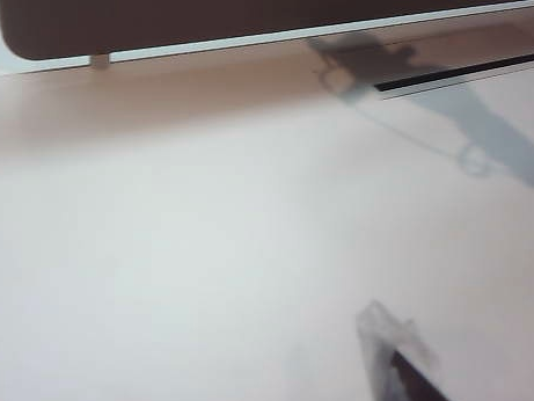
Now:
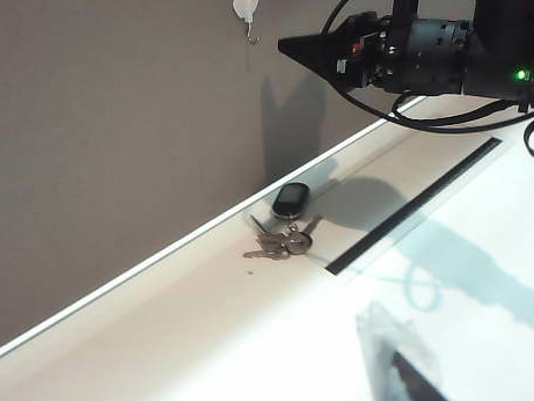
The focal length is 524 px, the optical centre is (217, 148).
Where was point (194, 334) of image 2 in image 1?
[263, 88]
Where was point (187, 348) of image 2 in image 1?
[256, 93]
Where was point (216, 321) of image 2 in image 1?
[281, 87]
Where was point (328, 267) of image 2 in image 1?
[375, 84]
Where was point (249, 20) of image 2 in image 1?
out of view
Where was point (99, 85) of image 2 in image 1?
out of view
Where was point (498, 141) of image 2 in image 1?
out of view
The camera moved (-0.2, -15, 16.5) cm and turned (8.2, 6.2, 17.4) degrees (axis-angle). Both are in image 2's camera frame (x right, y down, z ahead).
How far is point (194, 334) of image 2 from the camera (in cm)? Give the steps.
Match in image 1: (263, 88)
Lens distortion: small
With the camera's turn undone = (263, 88) rotated by (-8.2, -6.2, -17.4) degrees = (198, 160)
Parallax in y = 160 − 334 = -174 px
Pixels from centre = 160 − 148 = 12 px
Depth = (focal length × move down − pixels from centre × move ahead) ÷ parallax = (524 × (-15) − 12 × 16.5) ÷ (-174) = (-7860 − 198) ÷ (-174) = -8058 ÷ (-174) = 46.3 cm
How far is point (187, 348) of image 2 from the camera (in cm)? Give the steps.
Match in image 1: (256, 93)
Lens distortion: small
With the camera's turn undone = (256, 93) rotated by (-8.2, -6.2, -17.4) degrees = (193, 167)
Parallax in y = 167 − 348 = -181 px
Pixels from centre = 167 − 148 = 19 px
Depth = (focal length × move down − pixels from centre × move ahead) ÷ parallax = (524 × (-15) − 19 × 16.5) ÷ (-181) = (-7860 − 313.5) ÷ (-181) = -8173.5 ÷ (-181) = 45.2 cm
